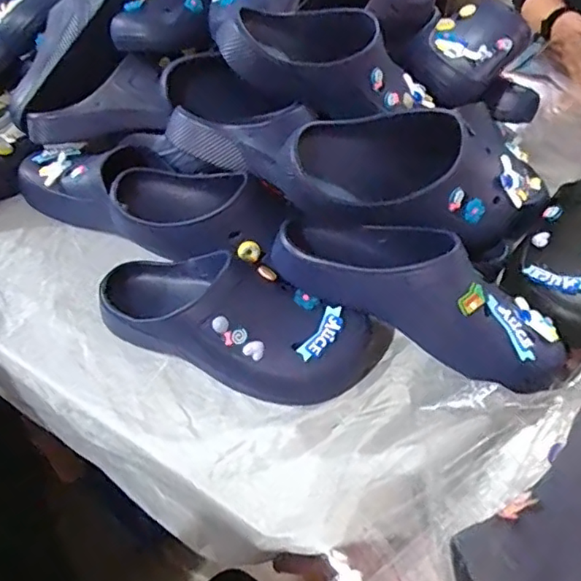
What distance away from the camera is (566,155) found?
3.742 feet

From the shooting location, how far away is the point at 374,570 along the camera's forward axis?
1.533 feet

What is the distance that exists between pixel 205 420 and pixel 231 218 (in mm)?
213

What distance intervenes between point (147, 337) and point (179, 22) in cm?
45.8

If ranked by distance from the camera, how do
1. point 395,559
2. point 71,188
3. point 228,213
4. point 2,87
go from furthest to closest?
point 2,87
point 71,188
point 228,213
point 395,559

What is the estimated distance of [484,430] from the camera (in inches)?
21.24

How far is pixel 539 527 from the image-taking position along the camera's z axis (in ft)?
1.25

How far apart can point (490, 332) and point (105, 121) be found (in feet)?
1.83

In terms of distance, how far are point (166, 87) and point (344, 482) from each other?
19.65 inches

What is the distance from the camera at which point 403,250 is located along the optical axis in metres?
0.62

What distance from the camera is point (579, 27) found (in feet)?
3.68

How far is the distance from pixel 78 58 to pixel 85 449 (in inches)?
21.47

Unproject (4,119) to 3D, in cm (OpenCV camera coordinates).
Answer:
(-47.9, -28.5, 90.4)

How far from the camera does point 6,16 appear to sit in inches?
35.64

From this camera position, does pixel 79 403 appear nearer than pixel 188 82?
Yes

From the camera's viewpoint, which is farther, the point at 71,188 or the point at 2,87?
the point at 2,87

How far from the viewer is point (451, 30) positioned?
2.621ft

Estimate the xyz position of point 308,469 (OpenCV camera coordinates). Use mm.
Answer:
(15, 157, 521)

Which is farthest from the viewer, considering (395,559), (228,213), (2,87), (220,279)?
(2,87)

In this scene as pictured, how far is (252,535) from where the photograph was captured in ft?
1.69

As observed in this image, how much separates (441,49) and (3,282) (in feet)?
2.09

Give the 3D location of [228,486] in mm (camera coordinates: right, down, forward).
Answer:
(-56, 173, 517)

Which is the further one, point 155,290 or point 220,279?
point 155,290
